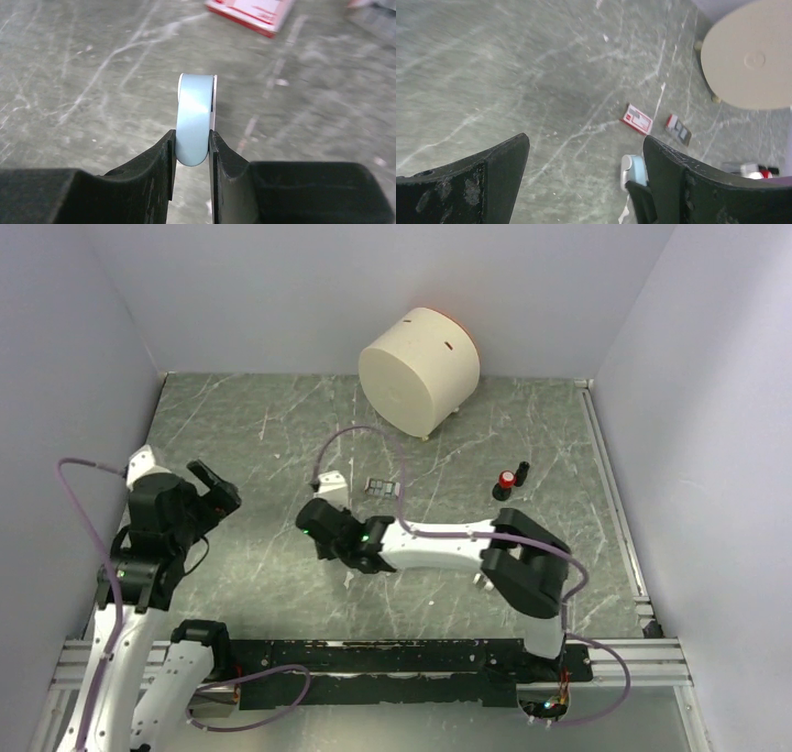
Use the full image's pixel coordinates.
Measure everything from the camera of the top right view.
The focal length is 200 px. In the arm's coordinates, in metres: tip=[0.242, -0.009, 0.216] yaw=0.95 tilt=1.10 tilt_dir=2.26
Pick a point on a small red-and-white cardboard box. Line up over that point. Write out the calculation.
Small red-and-white cardboard box: pixel (638, 119)
Going straight down, the gripper lands at: (532, 140)
Offset right in the image ≈ 0.205 m
Offset up in the image ≈ 0.047 m
Image right, in the arm's axes = (cos(yaw), sin(yaw)) = (cos(0.95), sin(0.95)) = (0.582, 0.813)
Image up, in the arm's axes = (-sin(yaw), cos(yaw)) = (-0.813, 0.582)
Move = offset right · image right + offset up · image up = 0.205 · (0.582, 0.813) + 0.047 · (-0.813, 0.582) = (0.081, 0.194) m
Goal = tip + move = (0.242, -0.009) + (0.081, 0.194) = (0.323, 0.185) m
Distance to move = √(0.081² + 0.194²) = 0.210 m
Lined up already (within 0.02 m)? 0.210 ≥ 0.02, so no
